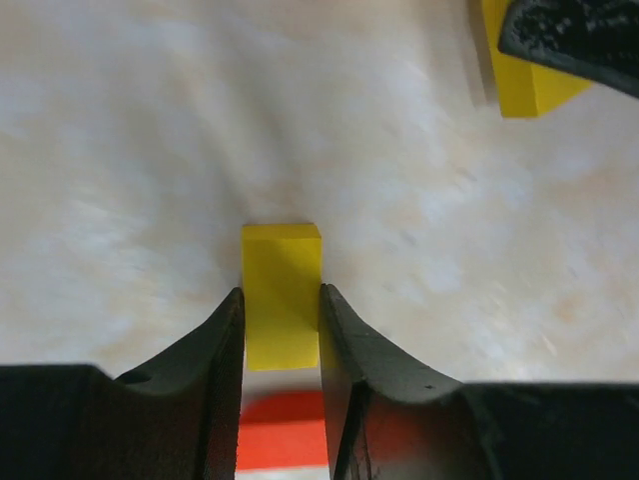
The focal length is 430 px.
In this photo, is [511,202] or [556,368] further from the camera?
[556,368]

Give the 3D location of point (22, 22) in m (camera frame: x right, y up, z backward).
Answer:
(-0.081, 0.059, -0.110)

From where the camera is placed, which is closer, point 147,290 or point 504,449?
point 504,449

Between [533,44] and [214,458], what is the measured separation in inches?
4.62

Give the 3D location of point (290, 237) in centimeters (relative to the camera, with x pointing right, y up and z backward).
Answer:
(-0.9, 0.1, -13.3)

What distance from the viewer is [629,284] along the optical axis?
174 mm

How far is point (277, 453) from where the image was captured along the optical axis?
6.66 inches

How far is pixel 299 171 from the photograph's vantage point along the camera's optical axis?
0.451 ft

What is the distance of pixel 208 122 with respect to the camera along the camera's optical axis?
127 millimetres

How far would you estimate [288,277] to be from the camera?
0.137 meters

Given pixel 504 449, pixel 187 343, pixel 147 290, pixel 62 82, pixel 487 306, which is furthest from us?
pixel 487 306

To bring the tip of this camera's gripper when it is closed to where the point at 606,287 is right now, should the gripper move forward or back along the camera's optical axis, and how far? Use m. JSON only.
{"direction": "forward", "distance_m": 0.024}

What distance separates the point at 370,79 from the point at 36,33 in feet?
0.311

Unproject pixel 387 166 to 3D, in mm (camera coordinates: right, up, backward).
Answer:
(22, 24, -141)

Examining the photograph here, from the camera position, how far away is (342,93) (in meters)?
0.130

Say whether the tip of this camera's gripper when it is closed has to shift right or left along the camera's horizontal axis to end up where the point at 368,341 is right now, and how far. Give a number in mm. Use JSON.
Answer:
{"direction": "right", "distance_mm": 23}

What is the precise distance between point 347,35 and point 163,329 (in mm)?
115

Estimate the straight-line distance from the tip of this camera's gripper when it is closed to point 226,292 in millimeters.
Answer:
21

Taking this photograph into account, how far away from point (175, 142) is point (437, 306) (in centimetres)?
11.0

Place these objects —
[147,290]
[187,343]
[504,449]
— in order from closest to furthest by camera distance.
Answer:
[504,449], [187,343], [147,290]

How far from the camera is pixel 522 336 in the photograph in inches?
6.96

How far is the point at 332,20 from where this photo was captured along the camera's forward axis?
0.401 feet

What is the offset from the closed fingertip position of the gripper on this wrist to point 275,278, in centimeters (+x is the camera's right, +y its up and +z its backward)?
(-0.2, 0.7, 1.2)

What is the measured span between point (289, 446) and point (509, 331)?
0.098 metres

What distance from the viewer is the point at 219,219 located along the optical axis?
13.9 cm

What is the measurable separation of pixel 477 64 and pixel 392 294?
80mm

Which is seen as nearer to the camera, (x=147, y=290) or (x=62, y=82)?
(x=62, y=82)
